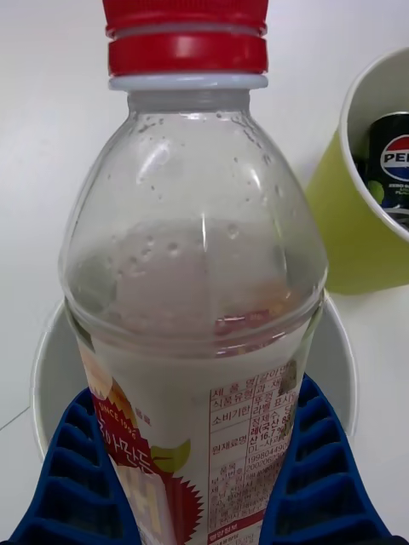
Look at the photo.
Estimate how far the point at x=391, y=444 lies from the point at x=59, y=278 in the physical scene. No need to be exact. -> 19 inches
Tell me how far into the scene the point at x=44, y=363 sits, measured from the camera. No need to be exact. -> 8 inches
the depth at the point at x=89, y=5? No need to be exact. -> 22 inches
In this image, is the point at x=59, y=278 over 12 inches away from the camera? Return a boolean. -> True
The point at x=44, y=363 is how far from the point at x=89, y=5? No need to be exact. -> 24 inches
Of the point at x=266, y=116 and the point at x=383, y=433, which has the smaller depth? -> The point at x=383, y=433
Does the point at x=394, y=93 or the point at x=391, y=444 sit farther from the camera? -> The point at x=391, y=444
